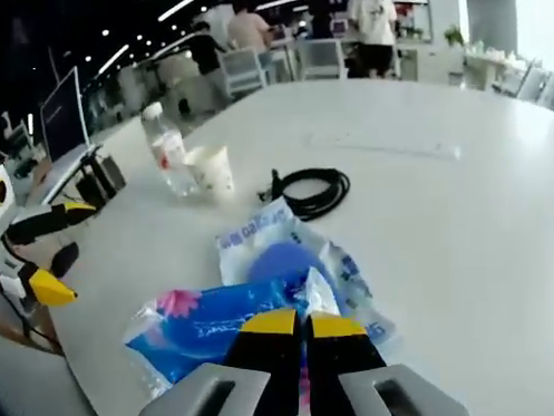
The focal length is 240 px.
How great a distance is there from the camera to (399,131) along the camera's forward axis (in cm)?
41.8

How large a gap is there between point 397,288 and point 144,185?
1.826ft

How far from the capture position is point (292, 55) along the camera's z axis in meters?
3.078

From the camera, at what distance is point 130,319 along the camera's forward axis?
0.235 meters

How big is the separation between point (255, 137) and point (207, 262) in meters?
0.351

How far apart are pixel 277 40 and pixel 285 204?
3.506m

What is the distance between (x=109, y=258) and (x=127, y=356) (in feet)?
0.671

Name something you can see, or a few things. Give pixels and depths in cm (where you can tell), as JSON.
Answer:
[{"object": "clear bag", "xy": [331, 267]}, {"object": "white table", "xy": [498, 233], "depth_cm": 18.9}, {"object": "water bottle", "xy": [167, 148]}]

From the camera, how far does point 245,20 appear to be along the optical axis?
7.449ft

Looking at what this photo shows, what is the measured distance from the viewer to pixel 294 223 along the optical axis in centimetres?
28.3

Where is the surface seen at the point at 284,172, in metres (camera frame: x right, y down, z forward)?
(0.013, -0.060, 0.393)

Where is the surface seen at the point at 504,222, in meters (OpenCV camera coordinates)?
(0.286, 0.020, 0.195)

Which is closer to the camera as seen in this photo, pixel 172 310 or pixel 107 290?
pixel 172 310

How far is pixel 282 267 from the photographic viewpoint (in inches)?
9.31

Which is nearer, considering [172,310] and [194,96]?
[172,310]

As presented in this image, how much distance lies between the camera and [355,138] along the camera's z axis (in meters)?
0.429

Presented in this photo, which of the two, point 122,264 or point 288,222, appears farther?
point 122,264

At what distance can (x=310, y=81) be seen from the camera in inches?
35.94
